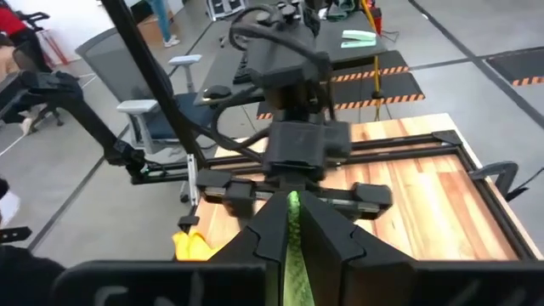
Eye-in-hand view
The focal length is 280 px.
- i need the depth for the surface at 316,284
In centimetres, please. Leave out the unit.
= 8.6
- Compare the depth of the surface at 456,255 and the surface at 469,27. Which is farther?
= surface at 469,27
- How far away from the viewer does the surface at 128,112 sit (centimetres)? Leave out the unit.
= 155.5
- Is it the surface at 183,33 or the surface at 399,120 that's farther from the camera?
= surface at 183,33
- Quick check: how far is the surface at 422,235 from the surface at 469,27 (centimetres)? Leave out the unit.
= 340.8
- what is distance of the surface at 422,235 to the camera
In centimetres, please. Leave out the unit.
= 59.1
